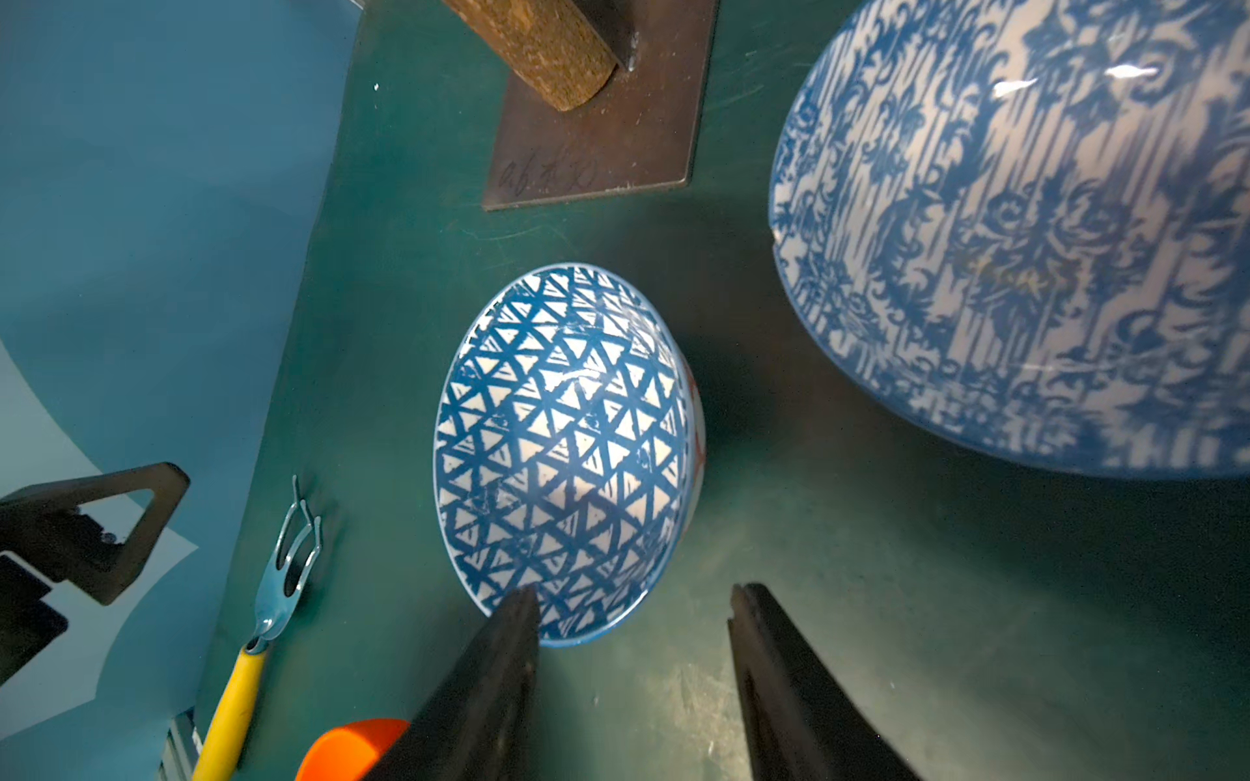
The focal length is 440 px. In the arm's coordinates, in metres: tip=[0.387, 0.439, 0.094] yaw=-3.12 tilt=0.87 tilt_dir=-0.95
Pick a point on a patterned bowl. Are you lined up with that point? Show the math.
Patterned bowl: at (570, 440)
Going straight down, the gripper lands at: (759, 571)
Gap right in the picture ≈ -0.073 m
Gap up in the picture ≈ 0.045 m
Picture right, in the arm's axes = (cos(yaw), sin(yaw)) = (cos(-3.12), sin(-3.12)) = (-1.000, -0.022)
Picture up, in the arm's axes = (-sin(yaw), cos(yaw)) = (0.022, -1.000)
Move = gap right × picture right + gap up × picture up = -0.073 × (-1.000, -0.022) + 0.045 × (0.022, -1.000) = (0.074, -0.043) m
Target = tip + move = (0.387, 0.439) + (0.074, -0.043) = (0.461, 0.396) m
Distance to move = √(0.074² + (-0.043)²) = 0.086 m
Lined up (within 0.02 m)? 0.086 ≥ 0.02, so no
